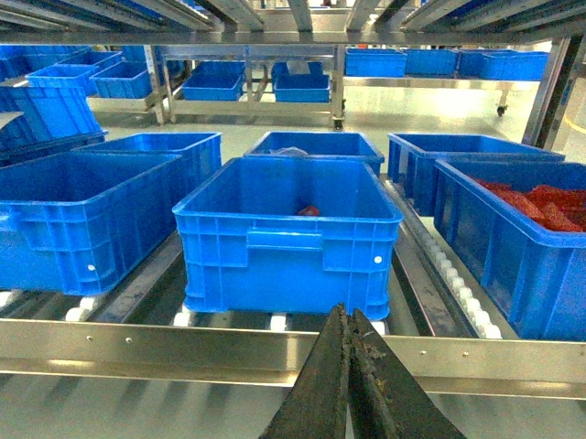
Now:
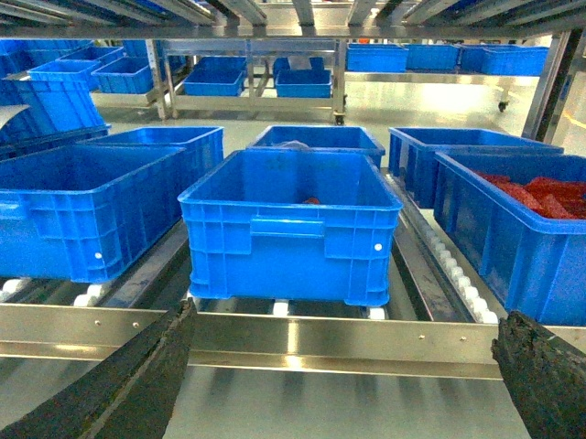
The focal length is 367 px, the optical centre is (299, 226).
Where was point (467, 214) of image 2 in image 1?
[468, 223]
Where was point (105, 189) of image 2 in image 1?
[98, 200]
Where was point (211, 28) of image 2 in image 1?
[209, 34]
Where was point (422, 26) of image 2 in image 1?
[421, 32]
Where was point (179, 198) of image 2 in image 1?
[174, 210]
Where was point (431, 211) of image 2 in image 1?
[431, 219]
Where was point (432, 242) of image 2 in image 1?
[432, 251]
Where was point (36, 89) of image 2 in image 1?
[31, 95]
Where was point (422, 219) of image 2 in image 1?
[422, 228]
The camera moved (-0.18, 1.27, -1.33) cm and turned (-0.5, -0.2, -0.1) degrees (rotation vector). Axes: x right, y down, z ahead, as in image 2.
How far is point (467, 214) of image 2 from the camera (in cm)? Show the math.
In image 1: (468, 223)
Lens distortion: small
With the camera's turn undone = (468, 223) rotated by (0.5, 0.2, 0.1) degrees = (470, 220)
Shift in y = 220 − 214 = 6 px, too small to triangulate
Depth ≈ 72.8 cm
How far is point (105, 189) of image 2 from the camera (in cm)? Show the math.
In image 1: (98, 200)
Lens distortion: small
With the camera's turn undone = (98, 200) rotated by (0.5, 0.2, 0.1) degrees = (100, 196)
Shift in y = 196 − 189 = 7 px, too small to triangulate
Depth ≈ 58.9 cm
